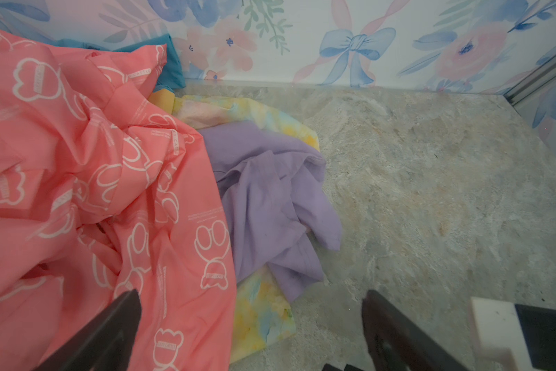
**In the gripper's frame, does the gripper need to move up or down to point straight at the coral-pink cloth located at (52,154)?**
up

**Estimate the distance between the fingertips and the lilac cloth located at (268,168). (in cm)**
about 20.8 cm

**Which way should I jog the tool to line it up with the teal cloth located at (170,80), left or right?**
left

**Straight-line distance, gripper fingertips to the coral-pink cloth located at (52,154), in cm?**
about 16.5 cm

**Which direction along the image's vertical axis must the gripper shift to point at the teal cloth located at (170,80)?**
up

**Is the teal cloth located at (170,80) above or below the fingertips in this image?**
above

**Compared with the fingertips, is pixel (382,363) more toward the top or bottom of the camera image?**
bottom

